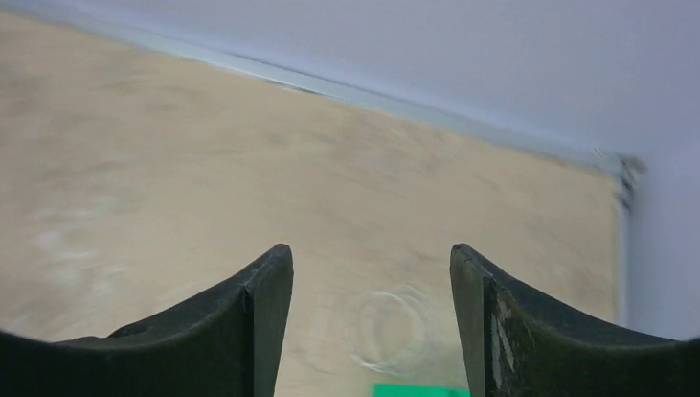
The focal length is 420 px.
Say the depth of the point at (185, 239).
[A] 138 cm [B] 42 cm [C] 76 cm
Answer: [B]
Say the depth of the point at (615, 98).
[A] 43 cm [B] 22 cm
Answer: [A]
Say the depth of the point at (95, 304).
[A] 39 cm [B] 18 cm [C] 83 cm [D] 9 cm
Answer: [A]
Say the depth of the point at (156, 165).
[A] 125 cm [B] 75 cm [C] 45 cm
Answer: [C]
Say the depth of the point at (47, 151).
[A] 26 cm [B] 45 cm
Answer: [B]
Say the depth of the point at (152, 227).
[A] 42 cm [B] 19 cm
Answer: [A]
Estimate how far from the lens the point at (412, 44) is.
[A] 7 cm [B] 13 cm [C] 24 cm [D] 45 cm
Answer: [D]
